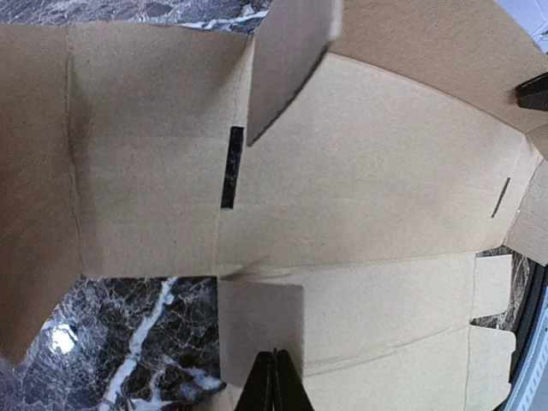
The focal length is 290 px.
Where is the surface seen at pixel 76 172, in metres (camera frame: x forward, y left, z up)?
(0.090, 0.068, 0.012)

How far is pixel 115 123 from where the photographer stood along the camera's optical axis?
88mm

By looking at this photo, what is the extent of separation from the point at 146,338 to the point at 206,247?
0.155ft

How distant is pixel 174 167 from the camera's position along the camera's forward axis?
10.0 cm

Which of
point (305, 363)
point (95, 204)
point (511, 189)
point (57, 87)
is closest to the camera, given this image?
point (57, 87)

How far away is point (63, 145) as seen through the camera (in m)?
0.084

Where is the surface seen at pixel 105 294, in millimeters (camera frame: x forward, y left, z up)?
(106, 67, -36)

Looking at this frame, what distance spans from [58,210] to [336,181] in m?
0.108

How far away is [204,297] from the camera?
0.391 feet

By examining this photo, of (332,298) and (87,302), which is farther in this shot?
(332,298)

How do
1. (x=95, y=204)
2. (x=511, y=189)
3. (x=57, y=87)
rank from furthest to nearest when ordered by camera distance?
1. (x=511, y=189)
2. (x=95, y=204)
3. (x=57, y=87)

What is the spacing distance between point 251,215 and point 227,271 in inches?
1.08

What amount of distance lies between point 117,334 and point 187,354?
31 millimetres

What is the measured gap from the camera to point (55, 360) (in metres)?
0.091

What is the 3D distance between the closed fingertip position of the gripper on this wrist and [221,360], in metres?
0.033

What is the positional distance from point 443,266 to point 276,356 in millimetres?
140

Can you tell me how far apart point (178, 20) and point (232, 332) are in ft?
0.562

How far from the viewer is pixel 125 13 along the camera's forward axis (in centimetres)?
13.8

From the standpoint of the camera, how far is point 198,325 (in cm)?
11.5

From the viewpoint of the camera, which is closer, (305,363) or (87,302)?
(87,302)

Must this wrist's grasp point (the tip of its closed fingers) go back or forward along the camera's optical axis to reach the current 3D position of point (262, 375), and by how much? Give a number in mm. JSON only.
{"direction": "back", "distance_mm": 18}

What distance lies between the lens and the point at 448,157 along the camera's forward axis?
125 mm

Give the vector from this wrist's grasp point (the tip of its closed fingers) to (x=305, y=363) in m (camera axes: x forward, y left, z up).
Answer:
(0.031, -0.016, -0.019)

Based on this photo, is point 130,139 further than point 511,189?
No

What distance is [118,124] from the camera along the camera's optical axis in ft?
0.289

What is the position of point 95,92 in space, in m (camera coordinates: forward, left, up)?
(0.081, 0.057, 0.038)

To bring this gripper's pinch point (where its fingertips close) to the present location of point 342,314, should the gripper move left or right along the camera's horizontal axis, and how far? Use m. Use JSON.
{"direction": "right", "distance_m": 0.034}
